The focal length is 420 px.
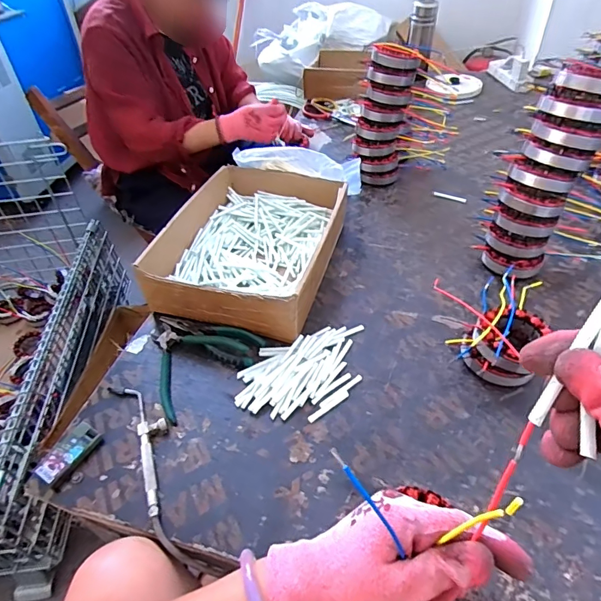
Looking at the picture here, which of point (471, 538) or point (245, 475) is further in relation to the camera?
point (245, 475)

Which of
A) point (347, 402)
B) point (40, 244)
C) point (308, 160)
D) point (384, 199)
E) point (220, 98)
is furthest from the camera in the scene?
point (40, 244)

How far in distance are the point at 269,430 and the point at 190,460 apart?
0.09 metres

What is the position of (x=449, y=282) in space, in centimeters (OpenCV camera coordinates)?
(23.3, -3.0, 66.7)

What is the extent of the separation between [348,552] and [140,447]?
0.945 feet

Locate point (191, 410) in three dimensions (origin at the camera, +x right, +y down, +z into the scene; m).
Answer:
(-0.135, 0.134, 0.518)

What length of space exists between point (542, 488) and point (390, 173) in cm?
61.5

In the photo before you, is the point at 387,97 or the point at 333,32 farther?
the point at 333,32

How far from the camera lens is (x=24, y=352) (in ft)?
3.74

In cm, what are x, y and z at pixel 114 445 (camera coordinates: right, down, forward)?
(-21.6, 16.7, 48.7)

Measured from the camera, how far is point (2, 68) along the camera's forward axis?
5.092ft

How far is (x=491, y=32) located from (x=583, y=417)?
1985 mm

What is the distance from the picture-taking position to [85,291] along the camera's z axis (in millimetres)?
1099

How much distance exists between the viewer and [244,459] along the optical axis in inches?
18.66

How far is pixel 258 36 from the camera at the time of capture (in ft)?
4.83

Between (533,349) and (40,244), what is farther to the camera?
(40,244)

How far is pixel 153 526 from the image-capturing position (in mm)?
424

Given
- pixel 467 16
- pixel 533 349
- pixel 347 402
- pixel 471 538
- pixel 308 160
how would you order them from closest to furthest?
pixel 533 349
pixel 471 538
pixel 347 402
pixel 308 160
pixel 467 16

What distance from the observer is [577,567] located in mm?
400

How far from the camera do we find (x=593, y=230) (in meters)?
0.74

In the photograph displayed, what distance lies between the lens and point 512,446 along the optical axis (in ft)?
1.56

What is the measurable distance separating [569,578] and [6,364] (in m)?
1.29

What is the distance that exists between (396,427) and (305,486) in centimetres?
12.4
